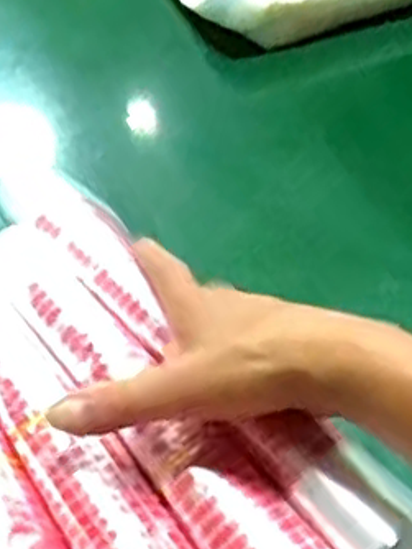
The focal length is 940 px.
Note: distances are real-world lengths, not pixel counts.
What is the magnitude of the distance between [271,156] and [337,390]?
1.087 ft

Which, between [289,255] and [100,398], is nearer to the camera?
[100,398]

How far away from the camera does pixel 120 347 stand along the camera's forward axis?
0.44m

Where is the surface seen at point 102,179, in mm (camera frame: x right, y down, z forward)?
(-69, -62, 643)

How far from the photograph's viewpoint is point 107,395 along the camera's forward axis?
38.7 centimetres

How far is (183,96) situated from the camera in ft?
2.34

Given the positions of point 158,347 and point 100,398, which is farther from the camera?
point 158,347

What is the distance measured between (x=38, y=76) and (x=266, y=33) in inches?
6.96

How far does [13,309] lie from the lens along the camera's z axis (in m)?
0.47

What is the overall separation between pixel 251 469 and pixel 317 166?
301 mm

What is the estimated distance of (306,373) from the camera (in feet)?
1.16

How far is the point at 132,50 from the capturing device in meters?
0.77

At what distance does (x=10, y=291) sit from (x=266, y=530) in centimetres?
18.0

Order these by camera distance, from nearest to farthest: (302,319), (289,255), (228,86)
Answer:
(302,319)
(289,255)
(228,86)

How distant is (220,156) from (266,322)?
0.972 ft

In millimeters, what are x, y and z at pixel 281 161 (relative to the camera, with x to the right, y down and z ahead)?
(52, -76, 652)

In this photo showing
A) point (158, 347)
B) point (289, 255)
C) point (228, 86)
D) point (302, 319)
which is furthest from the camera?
point (228, 86)

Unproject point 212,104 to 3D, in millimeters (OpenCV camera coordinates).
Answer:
(5, -121, 691)

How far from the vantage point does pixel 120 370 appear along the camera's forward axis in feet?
1.42

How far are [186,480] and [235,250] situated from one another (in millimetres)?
243

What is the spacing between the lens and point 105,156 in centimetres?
65.4

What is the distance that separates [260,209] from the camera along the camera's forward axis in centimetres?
63.0

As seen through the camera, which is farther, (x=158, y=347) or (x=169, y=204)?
(x=169, y=204)
